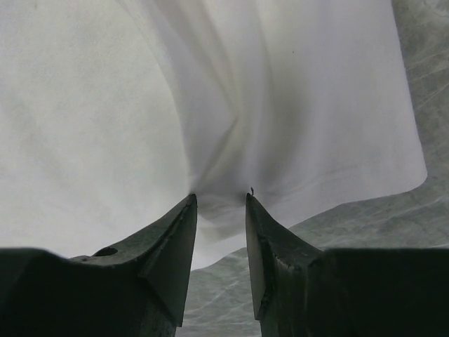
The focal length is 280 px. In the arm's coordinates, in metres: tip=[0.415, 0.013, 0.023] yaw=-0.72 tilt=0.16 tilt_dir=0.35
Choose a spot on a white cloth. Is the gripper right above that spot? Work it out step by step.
White cloth: pixel (139, 103)
Where the gripper would land: (219, 197)
Error right in the picture ≈ -0.032 m
Error up in the picture ≈ 0.057 m
Picture right, in the arm's axes = (cos(yaw), sin(yaw)) = (cos(-0.72), sin(-0.72)) = (0.752, -0.659)
Picture up, in the arm's axes = (-sin(yaw), cos(yaw)) = (0.659, 0.752)
Move = error right * picture right + error up * picture up = -0.032 * (0.752, -0.659) + 0.057 * (0.659, 0.752) = (0.013, 0.064) m
Goal = tip + move = (0.415, 0.013) + (0.013, 0.064) = (0.428, 0.077) m
Distance to move = sqrt(0.013^2 + 0.064^2) = 0.065 m
Lined up (within 0.02 m)? 0.065 >= 0.02, so no
